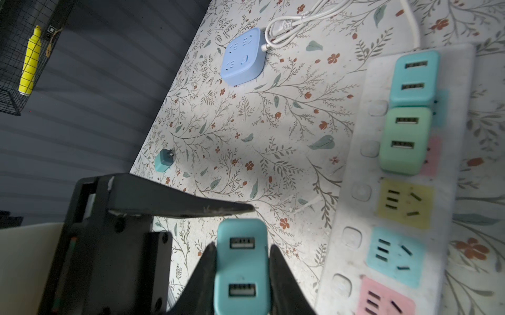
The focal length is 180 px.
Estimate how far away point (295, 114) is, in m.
0.28
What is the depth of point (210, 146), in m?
0.39
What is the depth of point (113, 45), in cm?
50.6
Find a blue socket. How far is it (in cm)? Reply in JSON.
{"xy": [394, 256], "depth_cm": 14.7}
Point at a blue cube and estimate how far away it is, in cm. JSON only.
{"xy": [243, 56], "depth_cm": 35.1}
